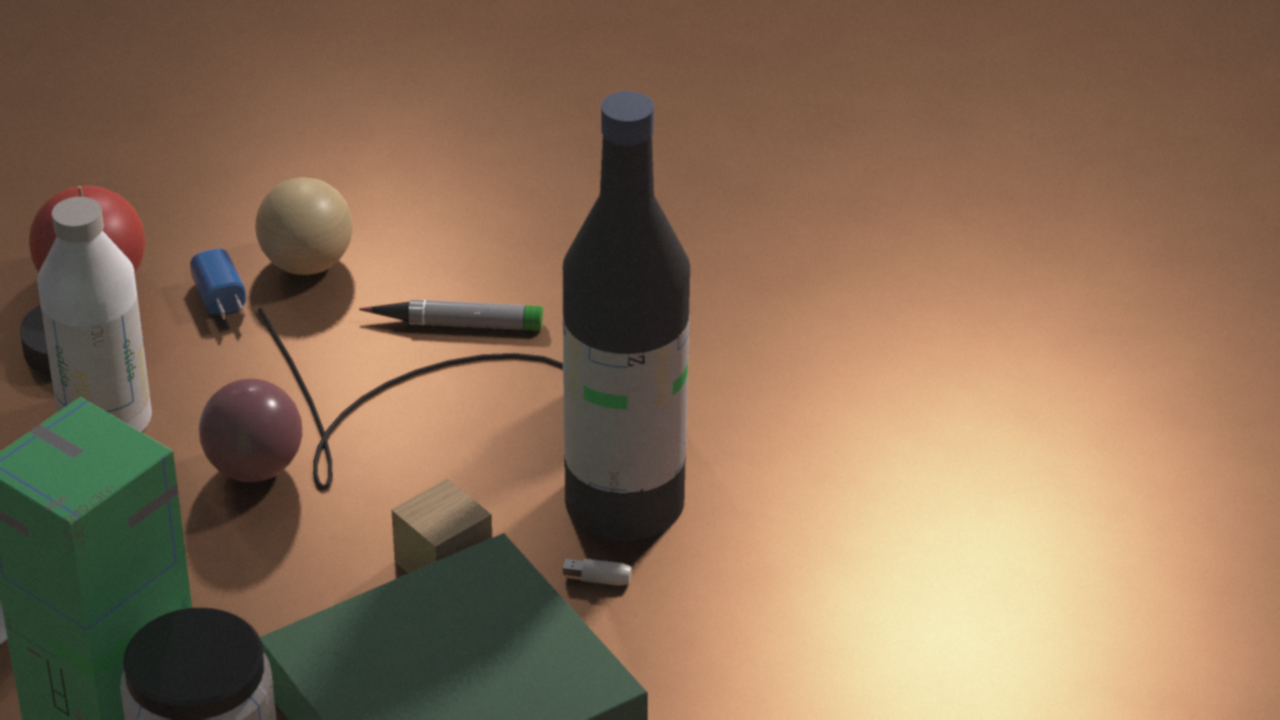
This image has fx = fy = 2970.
Distance of the plug at pixel column 218, row 282 from the lens, in metres? Roughly is fine. Tell me briefly.
That's 2.0 meters.
The spot at pixel column 563, row 668 or the ball at pixel column 303, row 226: which one is farther away from the camera? Tell me briefly.
the ball at pixel column 303, row 226
What depth does the camera see the spot at pixel column 636, row 293 at, in metres? Roughly is fine. Tell me briefly.
The depth is 1.7 meters.
How far off is the spot at pixel column 72, row 201 from whoever took this picture, in metres? Roughly is fine. Tell me briefly.
Approximately 1.8 meters.
Between the spot at pixel column 1140, row 570 and the spot at pixel column 73, row 181, which is at greater depth? Tell me briefly.
The spot at pixel column 73, row 181 is farther.
Measure the spot at pixel column 73, row 181 to the bottle at pixel column 93, row 317, straight line. I need it in metres. Roughly is fine. Tell me briefly.
The distance is about 0.3 meters.
How far off is the bottle at pixel column 93, row 317 from whoever took this picture, in metres? Roughly is fine. Tell me briefly.
That's 1.8 meters.
Is the separation between the spot at pixel column 786, row 616 and the camera under 3.6 meters?
yes
